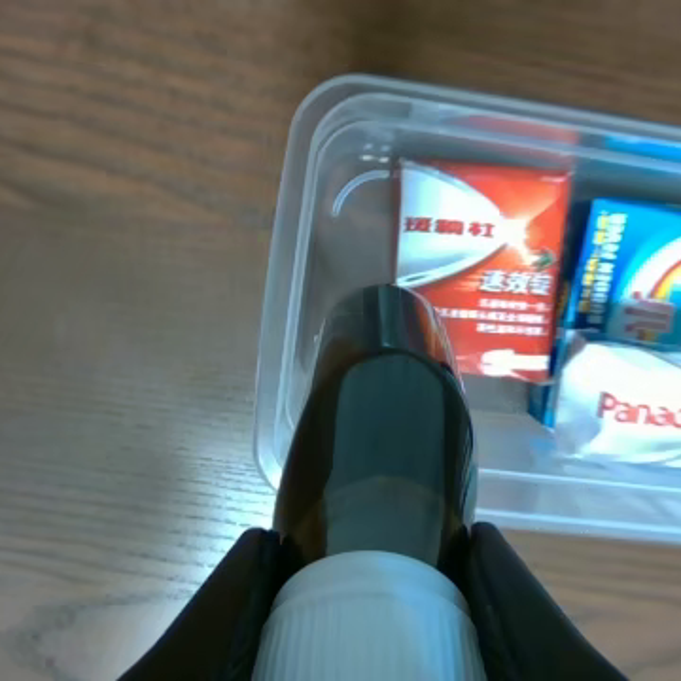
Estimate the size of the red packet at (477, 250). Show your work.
Real size: about 8.4 cm
Edges: (467, 371), (485, 164)
Apparent size = sqrt((485 - 467)^2 + (371 - 164)^2) = 208 px
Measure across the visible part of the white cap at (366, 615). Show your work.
Real size: about 2.3 cm
Edges: (271, 615), (468, 615)
Apparent size = 468 - 271 = 197 px
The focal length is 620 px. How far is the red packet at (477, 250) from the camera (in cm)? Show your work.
Depth = focal length * real size / apparent size = 620 * 8.4 / 208 = 25.0 cm
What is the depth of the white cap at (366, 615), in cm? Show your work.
Depth = focal length * real size / apparent size = 620 * 2.3 / 197 = 7.2 cm
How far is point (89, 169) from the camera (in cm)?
26.8
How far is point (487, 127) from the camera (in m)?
0.28
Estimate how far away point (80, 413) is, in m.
0.29
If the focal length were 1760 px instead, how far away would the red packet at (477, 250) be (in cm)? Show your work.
Depth = focal length * real size / apparent size = 1760 * 8.4 / 208 = 71.1 cm
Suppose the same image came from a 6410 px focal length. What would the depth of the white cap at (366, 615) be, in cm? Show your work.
Depth = focal length * real size / apparent size = 6410 * 2.3 / 197 = 74.8 cm
